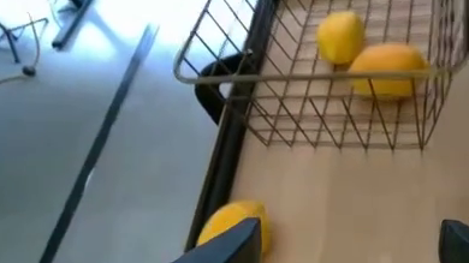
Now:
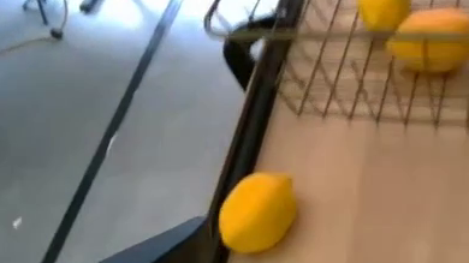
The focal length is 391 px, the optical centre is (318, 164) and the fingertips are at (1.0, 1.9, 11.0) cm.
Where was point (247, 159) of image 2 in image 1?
[222, 189]
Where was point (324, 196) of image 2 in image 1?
[294, 219]
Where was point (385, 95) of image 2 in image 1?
[346, 124]
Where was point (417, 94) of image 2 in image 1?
[375, 121]
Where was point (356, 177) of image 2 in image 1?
[323, 199]
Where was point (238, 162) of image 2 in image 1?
[214, 193]
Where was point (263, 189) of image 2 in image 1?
[239, 216]
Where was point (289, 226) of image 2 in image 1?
[264, 249]
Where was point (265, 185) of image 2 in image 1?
[240, 212]
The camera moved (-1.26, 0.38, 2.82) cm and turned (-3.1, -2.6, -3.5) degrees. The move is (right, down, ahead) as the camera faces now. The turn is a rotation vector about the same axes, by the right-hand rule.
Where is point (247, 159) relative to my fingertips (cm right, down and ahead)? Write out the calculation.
Same point in image 1: (222, 189)
Lens distortion: small
Without the rotation = (222, 189) rotated by (3.1, 2.6, 3.5) degrees = (240, 162)
Parallax in x = 240 - 247 = -7 px, too small to triangulate
Depth ≈ 34.7 cm
Right of the camera = (x - centre x) · depth / focal length = (247 - 318) · 34.7 / 391 = -6.3 cm
Down from the camera = (y - centre y) · depth / focal length = (159 - 164) · 34.7 / 391 = -0.4 cm
Offset = (right, down, depth) - fingertips = (-6.3, -0.4, 34.7) - (1.0, 1.9, 11.0) = (-7.3, -2.3, 23.7) cm
Would closing now pinch that exact spot? no
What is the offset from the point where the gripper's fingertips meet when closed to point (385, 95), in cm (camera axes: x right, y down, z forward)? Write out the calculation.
Same point in image 1: (346, 124)
Lens distortion: small
Without the rotation = (346, 124) rotated by (3.1, 2.6, 3.5) degrees = (367, 105)
Parallax in x = 367 - 385 = -18 px
Pixels from centre = 367 - 318 = 49 px
Depth = (focal length · move right - pixels from centre · move ahead) / parallax = (391 · (-1.26) - 49 · 2.82) / (-18) = (-492.66 - 138.18) / (-18) = -630.84 / (-18) = 35.0 cm
Right of the camera = (x - centre x) · depth / focal length = (385 - 318) · 35.0 / 391 = 6.0 cm
Down from the camera = (y - centre y) · depth / focal length = (95 - 164) · 35.0 / 391 = -6.2 cm
Offset = (right, down, depth) - fingertips = (6.0, -6.2, 35.0) - (1.0, 1.9, 11.0) = (5.0, -8.1, 24.0) cm
Would closing now pinch that exact spot? no
